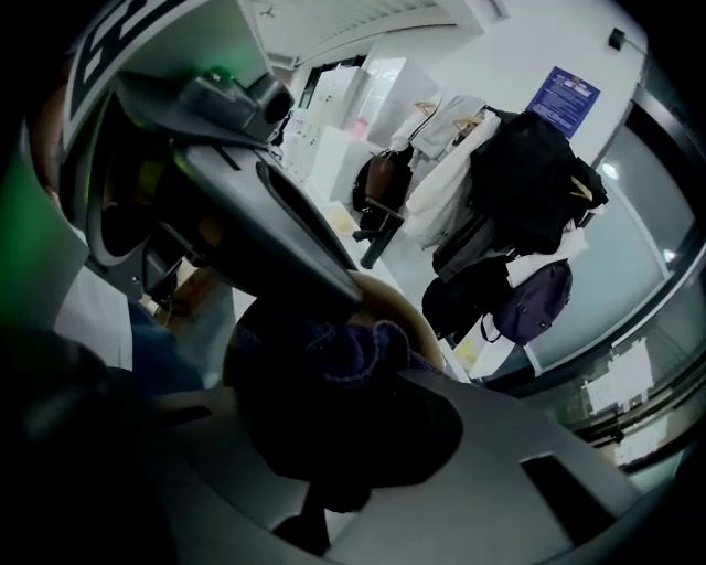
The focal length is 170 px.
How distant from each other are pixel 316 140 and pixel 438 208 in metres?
1.418

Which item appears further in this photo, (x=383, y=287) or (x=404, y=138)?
(x=404, y=138)

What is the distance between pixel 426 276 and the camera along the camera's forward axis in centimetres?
118.4

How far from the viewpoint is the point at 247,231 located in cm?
4.3

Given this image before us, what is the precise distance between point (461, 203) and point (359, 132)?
0.836 m

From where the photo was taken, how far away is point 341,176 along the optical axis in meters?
1.057

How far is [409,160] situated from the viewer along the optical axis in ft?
2.942

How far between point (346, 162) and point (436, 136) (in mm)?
595

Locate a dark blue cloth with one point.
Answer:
(332, 359)

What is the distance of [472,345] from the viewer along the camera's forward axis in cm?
66.8

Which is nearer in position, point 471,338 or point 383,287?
point 383,287

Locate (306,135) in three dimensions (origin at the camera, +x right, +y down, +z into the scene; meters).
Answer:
(-0.621, -1.632, 1.455)

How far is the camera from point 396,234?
1.337 meters

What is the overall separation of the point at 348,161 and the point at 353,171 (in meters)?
0.086

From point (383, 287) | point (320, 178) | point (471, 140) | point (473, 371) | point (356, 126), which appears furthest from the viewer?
point (320, 178)

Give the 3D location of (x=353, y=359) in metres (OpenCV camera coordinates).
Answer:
(-0.005, 0.044, 0.089)

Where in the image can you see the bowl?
[412, 322]

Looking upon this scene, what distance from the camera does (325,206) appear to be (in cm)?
61.4

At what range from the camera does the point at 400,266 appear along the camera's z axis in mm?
1353
